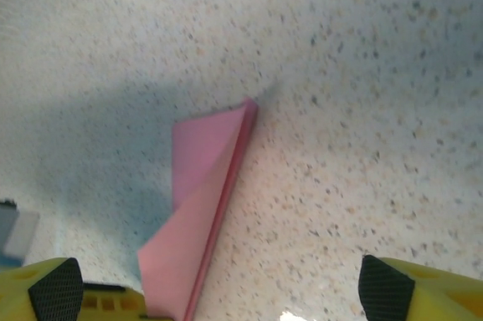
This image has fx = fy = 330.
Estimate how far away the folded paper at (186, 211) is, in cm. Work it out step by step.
Real size ≈ 12.9 cm
Edge pixels: (155, 316), (217, 113)
Size in pixels = sqrt((217 - 155)^2 + (316 - 113)^2) = 212 px
Depth = focal length * real size / size in pixels = 330 * 12.9 / 212 = 20.1 cm
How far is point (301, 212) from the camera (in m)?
0.17
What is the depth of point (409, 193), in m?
0.14
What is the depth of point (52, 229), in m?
0.39
